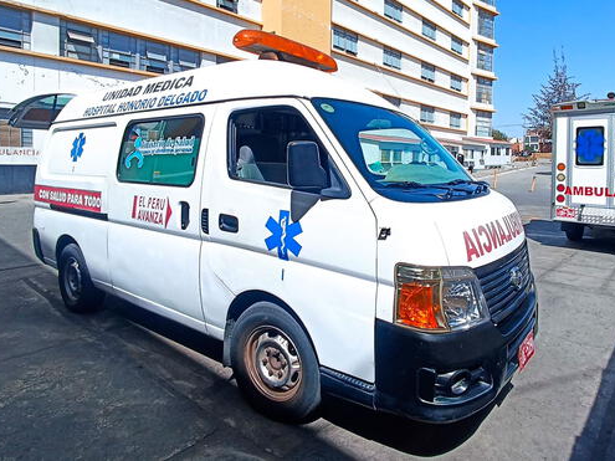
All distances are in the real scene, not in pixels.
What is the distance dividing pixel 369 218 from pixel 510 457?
170 cm

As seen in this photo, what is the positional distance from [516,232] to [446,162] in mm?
828

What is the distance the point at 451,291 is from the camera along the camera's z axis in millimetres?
2463

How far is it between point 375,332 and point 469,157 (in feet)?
165

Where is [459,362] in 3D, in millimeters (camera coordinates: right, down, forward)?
(805, 700, 2446)

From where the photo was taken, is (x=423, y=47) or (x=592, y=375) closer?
(x=592, y=375)

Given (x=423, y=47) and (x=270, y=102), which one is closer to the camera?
(x=270, y=102)

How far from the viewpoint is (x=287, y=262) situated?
2895 millimetres

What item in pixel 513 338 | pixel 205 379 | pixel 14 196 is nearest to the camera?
pixel 513 338

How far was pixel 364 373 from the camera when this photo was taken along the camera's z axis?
2605 mm

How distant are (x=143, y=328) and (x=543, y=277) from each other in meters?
5.86

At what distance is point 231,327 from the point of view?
3325 mm

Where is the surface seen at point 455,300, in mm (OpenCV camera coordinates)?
(799, 376, 2488)

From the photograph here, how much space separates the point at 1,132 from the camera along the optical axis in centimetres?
1793

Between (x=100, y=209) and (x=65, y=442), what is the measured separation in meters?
2.34

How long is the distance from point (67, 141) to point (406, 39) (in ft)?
134

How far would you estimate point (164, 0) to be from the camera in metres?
21.7

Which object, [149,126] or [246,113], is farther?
[149,126]

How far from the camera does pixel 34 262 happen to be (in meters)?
7.56

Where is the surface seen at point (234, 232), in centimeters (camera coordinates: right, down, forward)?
(-51, 2, 319)

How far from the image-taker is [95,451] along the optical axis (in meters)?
2.72

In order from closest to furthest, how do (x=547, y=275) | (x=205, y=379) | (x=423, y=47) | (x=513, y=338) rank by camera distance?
1. (x=513, y=338)
2. (x=205, y=379)
3. (x=547, y=275)
4. (x=423, y=47)

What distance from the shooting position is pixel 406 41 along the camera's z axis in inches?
1613
